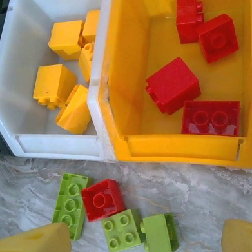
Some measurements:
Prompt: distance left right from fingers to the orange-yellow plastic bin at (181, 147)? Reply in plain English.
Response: That's 3.1 cm to the right.

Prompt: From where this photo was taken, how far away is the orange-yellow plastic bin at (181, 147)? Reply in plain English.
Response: Looks like 20.6 cm.

